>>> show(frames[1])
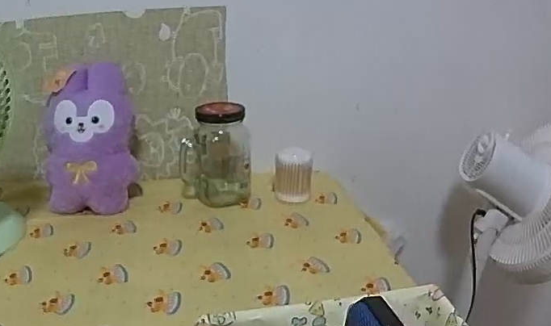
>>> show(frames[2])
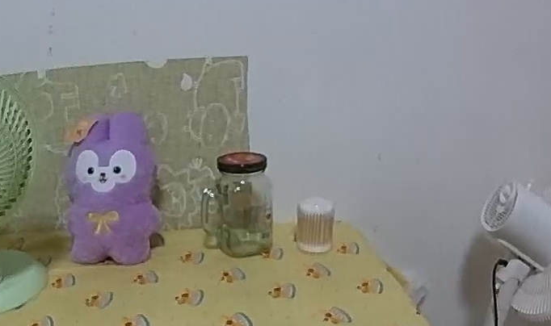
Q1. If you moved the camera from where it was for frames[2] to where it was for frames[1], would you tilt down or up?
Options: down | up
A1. down

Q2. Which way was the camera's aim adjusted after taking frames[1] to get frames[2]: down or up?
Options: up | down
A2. up

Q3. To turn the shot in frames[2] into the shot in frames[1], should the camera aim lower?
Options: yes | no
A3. yes

